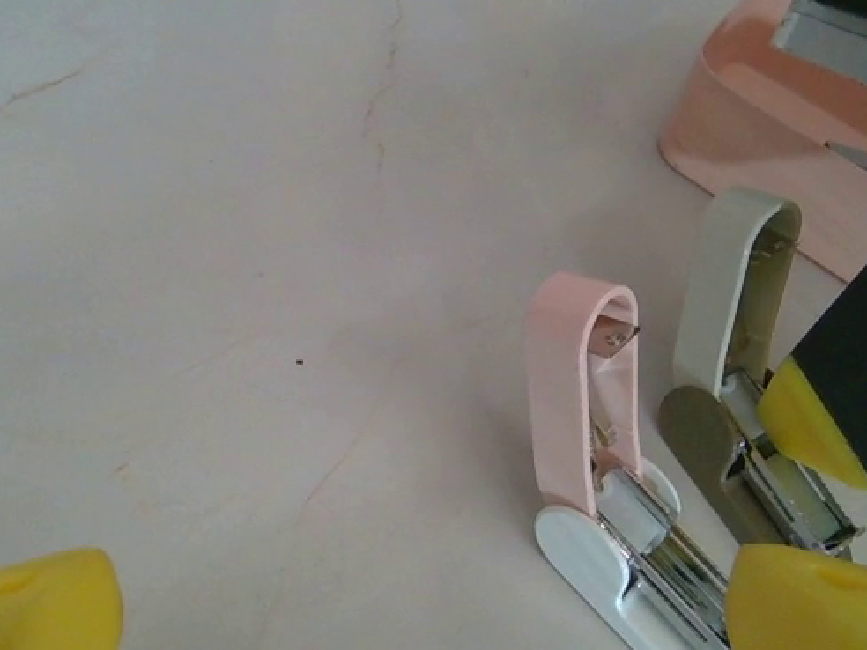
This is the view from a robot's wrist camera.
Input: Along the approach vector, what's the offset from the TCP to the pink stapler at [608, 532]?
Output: 5 cm.
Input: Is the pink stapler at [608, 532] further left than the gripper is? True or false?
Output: False.
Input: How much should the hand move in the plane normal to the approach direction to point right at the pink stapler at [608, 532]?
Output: 4 cm right, then 4 cm down.
